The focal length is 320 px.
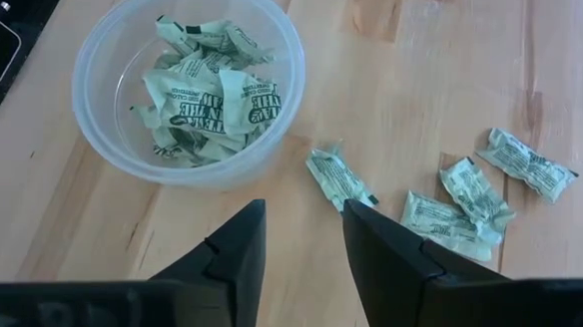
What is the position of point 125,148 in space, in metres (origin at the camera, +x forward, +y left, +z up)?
(0.146, 0.076, 0.007)

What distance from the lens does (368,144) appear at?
0.227m

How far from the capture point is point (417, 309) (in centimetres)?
6.3

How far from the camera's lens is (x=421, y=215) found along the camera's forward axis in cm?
20.6

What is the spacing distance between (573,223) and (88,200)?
1.035 feet

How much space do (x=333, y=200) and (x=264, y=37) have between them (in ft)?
0.343

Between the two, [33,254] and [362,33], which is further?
[362,33]

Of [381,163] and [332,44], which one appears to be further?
[332,44]

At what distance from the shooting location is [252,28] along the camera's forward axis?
163 millimetres

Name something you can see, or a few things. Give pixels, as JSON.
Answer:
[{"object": "small round clear plastic cup", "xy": [188, 84]}]

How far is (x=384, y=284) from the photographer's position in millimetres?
76

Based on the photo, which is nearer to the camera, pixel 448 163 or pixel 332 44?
pixel 448 163

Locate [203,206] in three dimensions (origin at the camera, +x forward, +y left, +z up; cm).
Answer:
(21.2, 5.8, -2.8)

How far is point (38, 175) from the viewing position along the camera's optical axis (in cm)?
21.6

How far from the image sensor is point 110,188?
0.215 metres

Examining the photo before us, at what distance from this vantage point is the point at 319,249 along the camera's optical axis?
8.10 inches

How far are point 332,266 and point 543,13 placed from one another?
0.257 meters

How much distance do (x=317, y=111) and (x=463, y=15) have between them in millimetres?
144
